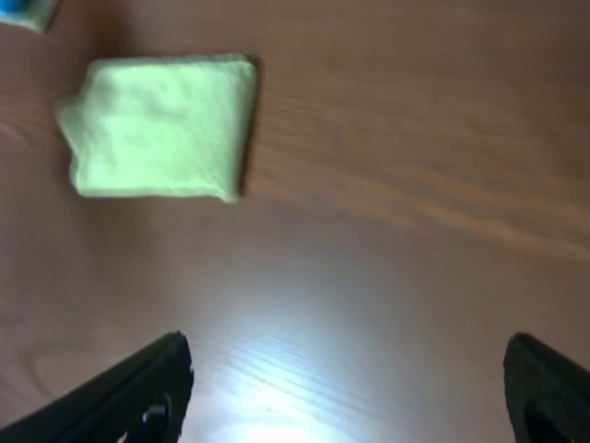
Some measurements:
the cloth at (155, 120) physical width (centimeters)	12.2
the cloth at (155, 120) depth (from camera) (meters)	0.351
